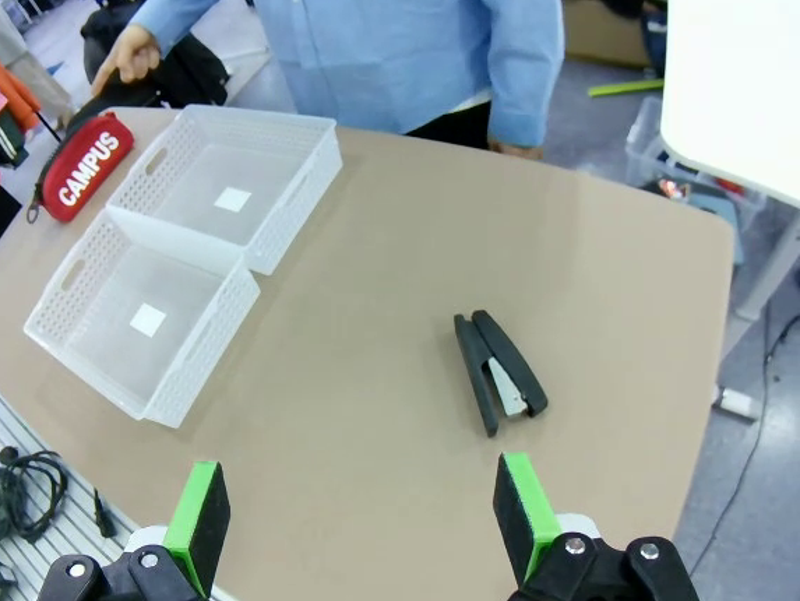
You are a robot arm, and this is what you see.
is the stapler at (490, 357) thinner than 0.02 metres across
Yes or no?
no
